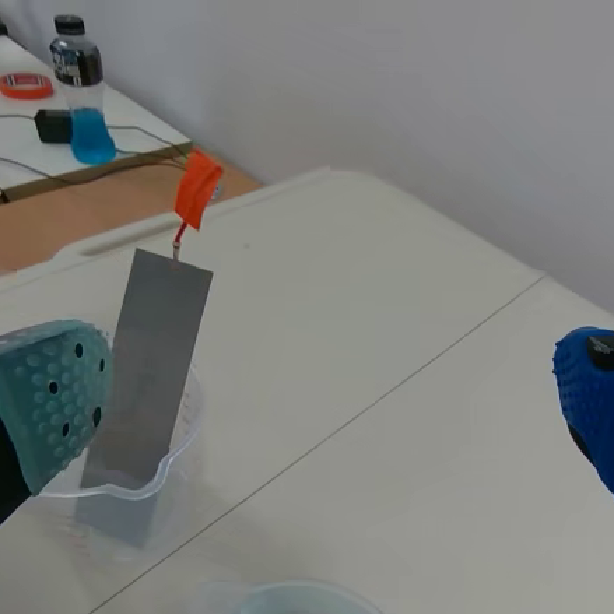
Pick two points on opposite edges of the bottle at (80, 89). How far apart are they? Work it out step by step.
Real size ≈ 6.1 cm
Endpoints: (64, 92), (103, 86)
Apparent size = sqrt((103 - 64)^2 + (92 - 86)^2) = 39 px
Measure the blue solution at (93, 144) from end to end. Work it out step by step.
Real size ≈ 9.0 cm
Endpoints: (93, 109), (93, 164)
Apparent size = 164 - 109 = 55 px
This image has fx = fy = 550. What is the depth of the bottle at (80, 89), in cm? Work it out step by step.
Depth = focal length * real size / apparent size = 550 * 6.1 / 39 = 86.0 cm
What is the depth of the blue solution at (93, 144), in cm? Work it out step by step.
Depth = focal length * real size / apparent size = 550 * 9.0 / 55 = 90.0 cm
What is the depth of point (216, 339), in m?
0.413
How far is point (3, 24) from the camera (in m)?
1.299
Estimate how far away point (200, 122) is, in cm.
103.5
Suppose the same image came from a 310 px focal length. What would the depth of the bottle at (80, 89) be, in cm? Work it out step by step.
Depth = focal length * real size / apparent size = 310 * 6.1 / 39 = 48.5 cm
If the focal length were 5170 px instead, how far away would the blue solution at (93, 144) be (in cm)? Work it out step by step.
Depth = focal length * real size / apparent size = 5170 * 9.0 / 55 = 846.0 cm
